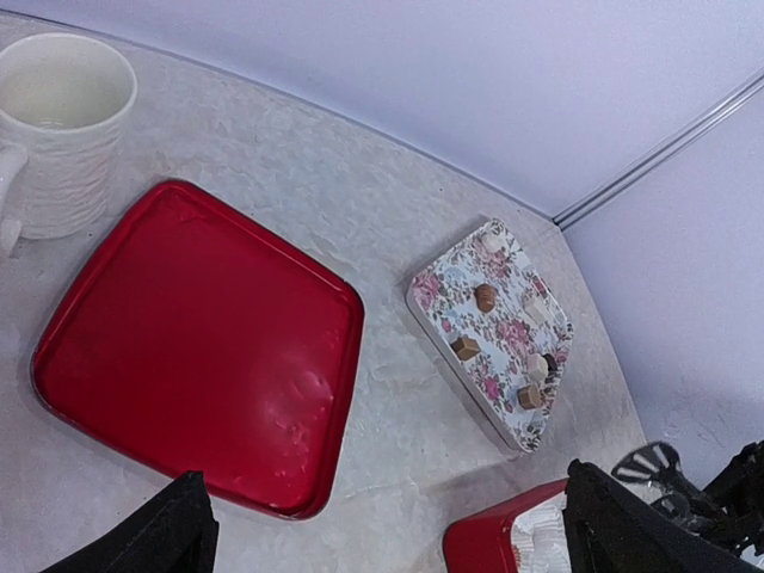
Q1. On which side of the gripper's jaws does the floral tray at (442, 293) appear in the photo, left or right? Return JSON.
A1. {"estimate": "right"}

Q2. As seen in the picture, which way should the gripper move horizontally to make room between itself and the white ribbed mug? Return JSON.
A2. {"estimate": "right"}

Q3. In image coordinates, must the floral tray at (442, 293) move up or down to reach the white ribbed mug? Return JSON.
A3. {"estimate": "up"}

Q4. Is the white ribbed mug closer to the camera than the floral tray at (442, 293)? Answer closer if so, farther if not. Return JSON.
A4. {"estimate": "closer"}

